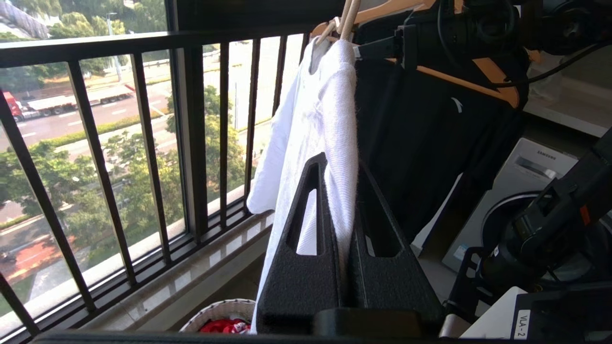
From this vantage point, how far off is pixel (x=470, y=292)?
58.1 centimeters
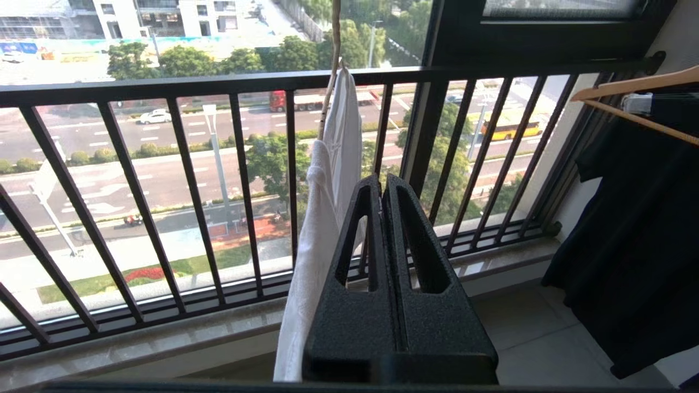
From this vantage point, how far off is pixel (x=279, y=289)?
96.5 centimeters
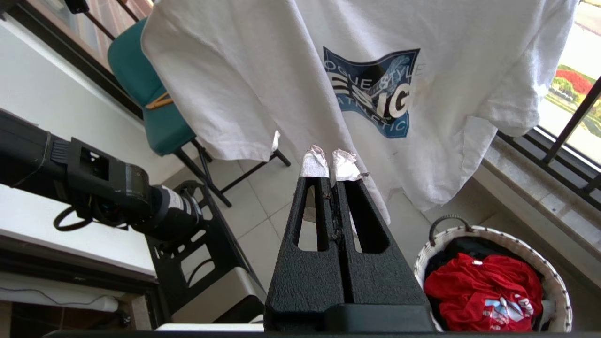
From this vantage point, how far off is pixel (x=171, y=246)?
55.6 centimeters
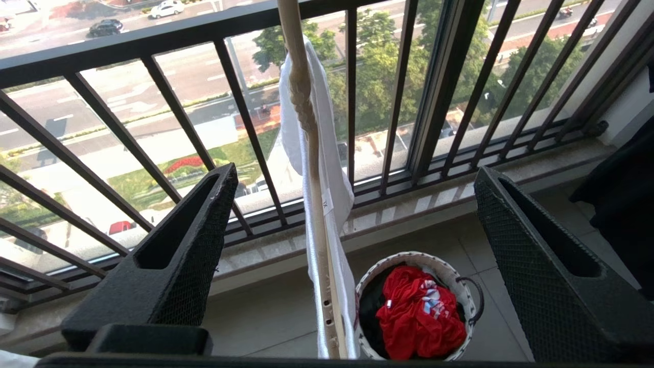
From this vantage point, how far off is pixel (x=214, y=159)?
69.5 centimeters
